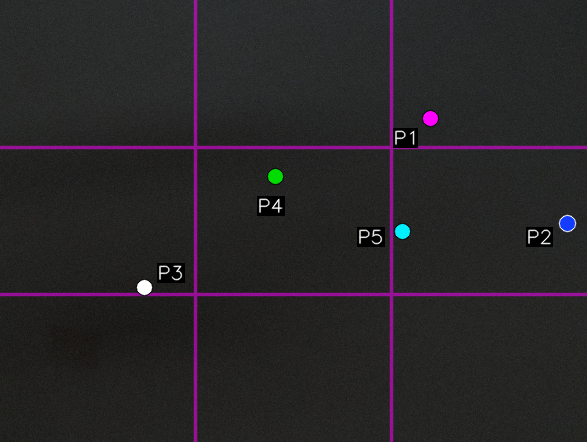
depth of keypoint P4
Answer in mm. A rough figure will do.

423

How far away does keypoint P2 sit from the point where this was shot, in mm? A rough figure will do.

448

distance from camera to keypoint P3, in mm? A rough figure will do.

427

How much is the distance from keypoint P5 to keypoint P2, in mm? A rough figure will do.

91

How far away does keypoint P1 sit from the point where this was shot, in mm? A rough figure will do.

427

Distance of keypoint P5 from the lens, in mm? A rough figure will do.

438

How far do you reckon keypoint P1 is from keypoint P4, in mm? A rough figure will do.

87

